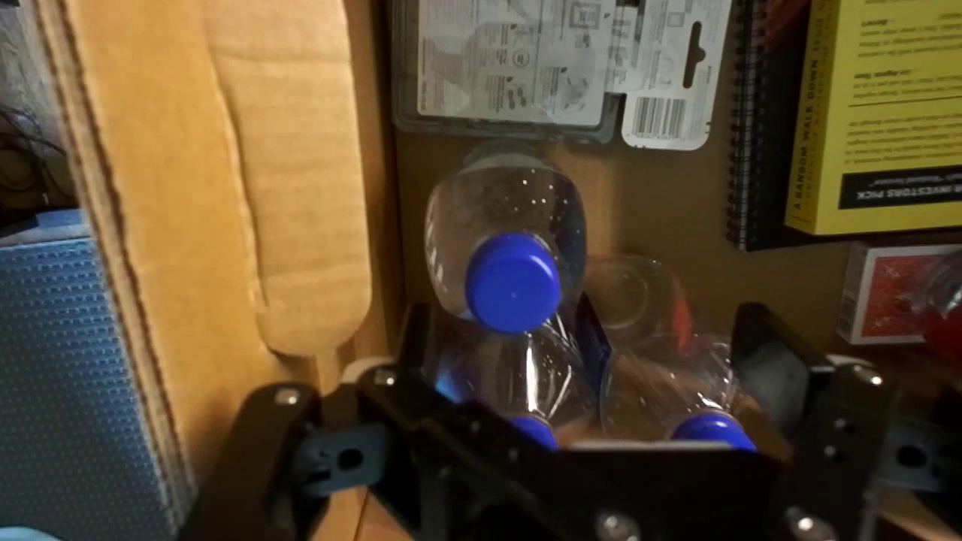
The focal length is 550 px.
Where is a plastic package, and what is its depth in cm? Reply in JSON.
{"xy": [499, 62], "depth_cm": 29.1}
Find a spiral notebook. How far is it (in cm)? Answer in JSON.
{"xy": [769, 53], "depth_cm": 30.6}
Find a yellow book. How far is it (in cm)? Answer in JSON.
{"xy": [876, 160], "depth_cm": 29.3}
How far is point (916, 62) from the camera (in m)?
0.28
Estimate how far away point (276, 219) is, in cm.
13.4
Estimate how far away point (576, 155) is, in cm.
32.7
